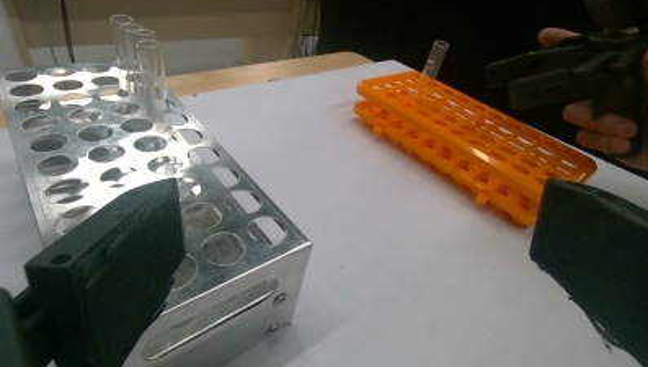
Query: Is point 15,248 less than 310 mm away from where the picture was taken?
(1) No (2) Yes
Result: (2)
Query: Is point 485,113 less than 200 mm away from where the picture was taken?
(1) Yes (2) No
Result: (2)
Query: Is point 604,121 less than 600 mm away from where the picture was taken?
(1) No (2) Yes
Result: (2)
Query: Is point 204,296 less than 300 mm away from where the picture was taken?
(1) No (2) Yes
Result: (2)
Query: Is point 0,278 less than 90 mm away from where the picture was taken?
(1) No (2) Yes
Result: (1)
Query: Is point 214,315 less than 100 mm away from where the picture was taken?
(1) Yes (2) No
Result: (2)
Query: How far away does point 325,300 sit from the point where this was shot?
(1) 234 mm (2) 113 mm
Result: (1)
